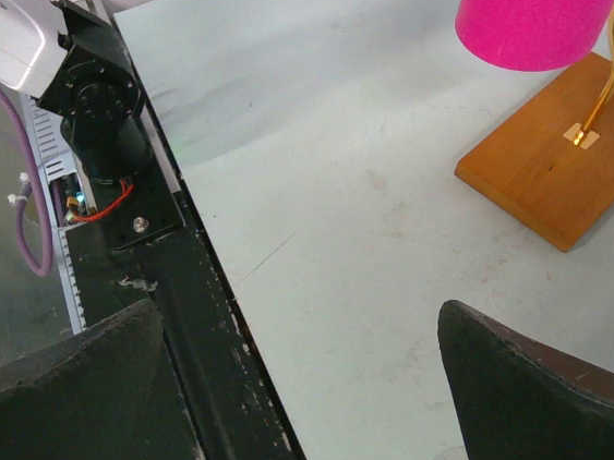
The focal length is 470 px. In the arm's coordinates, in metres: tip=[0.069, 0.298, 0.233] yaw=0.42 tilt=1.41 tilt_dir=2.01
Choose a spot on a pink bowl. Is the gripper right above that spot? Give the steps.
Pink bowl: at (530, 25)
Where the gripper would land: (330, 431)
Error right in the picture: about 0.122 m
Error up in the picture: about 0.169 m
Picture right, in the arm's axes = (cos(yaw), sin(yaw)) = (cos(0.42), sin(0.42)) = (0.913, 0.408)
Picture up, in the arm's axes = (-sin(yaw), cos(yaw)) = (-0.408, 0.913)
Move = error right * picture right + error up * picture up = 0.122 * (0.913, 0.408) + 0.169 * (-0.408, 0.913) = (0.042, 0.204) m
Target = tip + move = (0.069, 0.298) + (0.042, 0.204) = (0.111, 0.502) m
Distance to move = sqrt(0.042^2 + 0.204^2) = 0.208 m
Lined up (within 0.02 m)? 0.208 >= 0.02, so no
